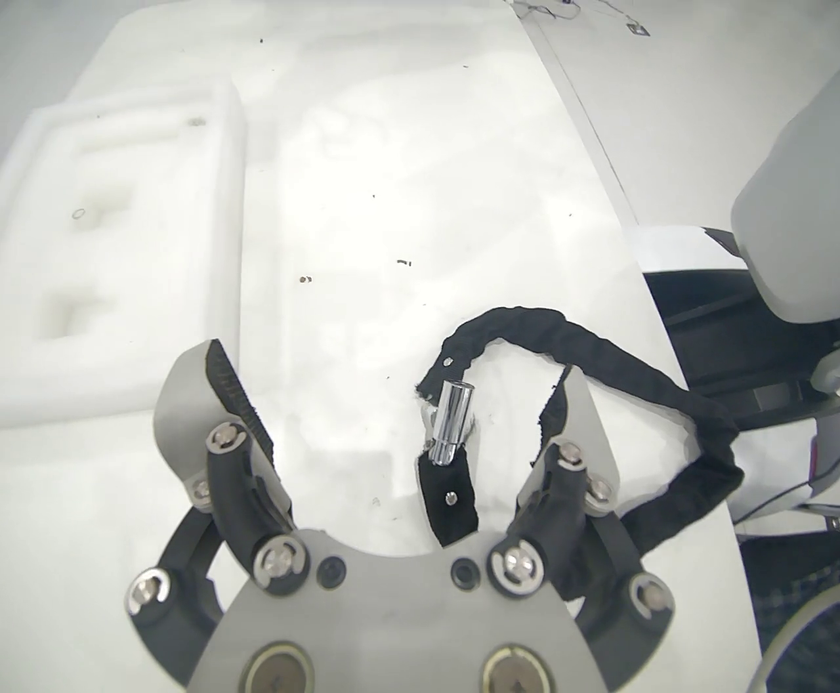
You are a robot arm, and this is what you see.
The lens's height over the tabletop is 21.4 cm.
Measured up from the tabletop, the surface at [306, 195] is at 0.0 cm.
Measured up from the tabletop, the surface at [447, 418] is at 3.4 cm.
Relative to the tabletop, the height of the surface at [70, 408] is 1.7 cm.
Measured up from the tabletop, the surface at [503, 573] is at 14.8 cm.
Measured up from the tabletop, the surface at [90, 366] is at 2.1 cm.
